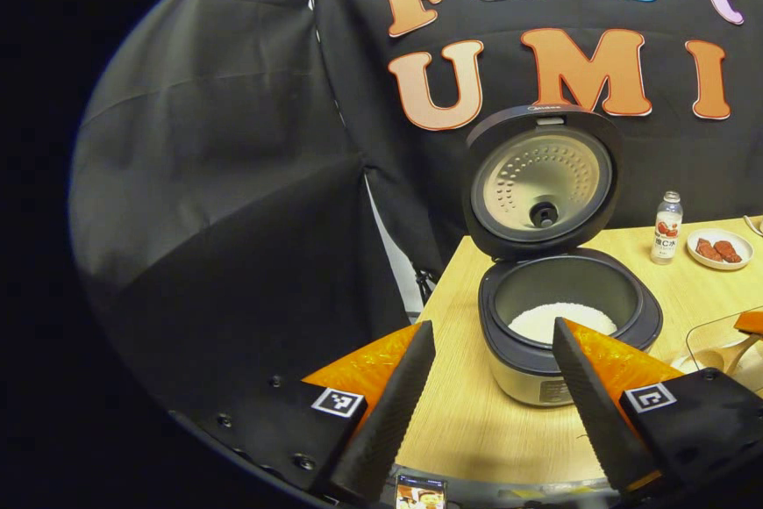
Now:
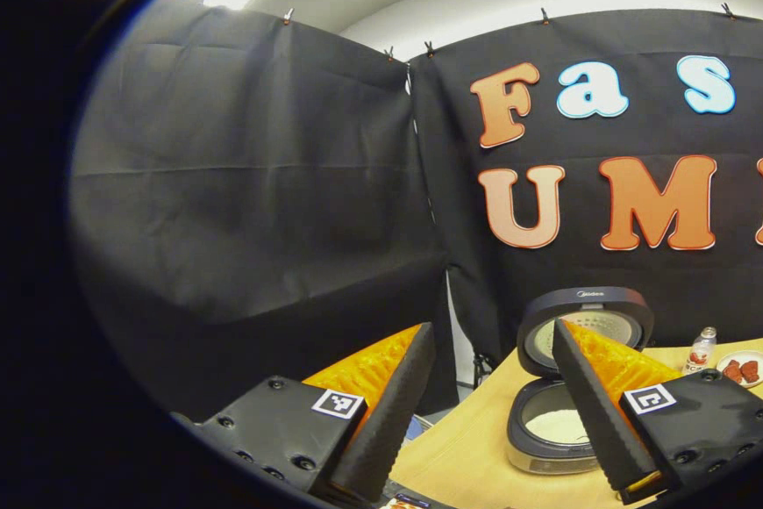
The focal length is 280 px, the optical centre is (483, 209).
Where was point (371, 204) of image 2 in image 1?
[272, 109]
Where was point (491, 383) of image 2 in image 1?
[443, 289]
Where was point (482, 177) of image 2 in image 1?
[393, 65]
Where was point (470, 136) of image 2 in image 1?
[377, 30]
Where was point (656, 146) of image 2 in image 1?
[580, 21]
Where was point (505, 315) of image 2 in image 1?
[438, 216]
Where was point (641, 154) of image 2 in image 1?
[565, 26]
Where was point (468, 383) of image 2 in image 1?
[417, 308]
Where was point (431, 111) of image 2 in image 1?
[334, 19]
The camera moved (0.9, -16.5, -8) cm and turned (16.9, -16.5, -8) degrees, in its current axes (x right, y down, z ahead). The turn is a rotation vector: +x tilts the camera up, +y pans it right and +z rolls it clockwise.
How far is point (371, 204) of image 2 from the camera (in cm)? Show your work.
In image 1: (272, 109)
Lens distortion: too large to triangulate
Depth by eye: about 87.4 cm
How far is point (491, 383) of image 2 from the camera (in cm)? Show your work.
In image 1: (443, 289)
Lens distortion: too large to triangulate
Depth by eye: about 66.5 cm
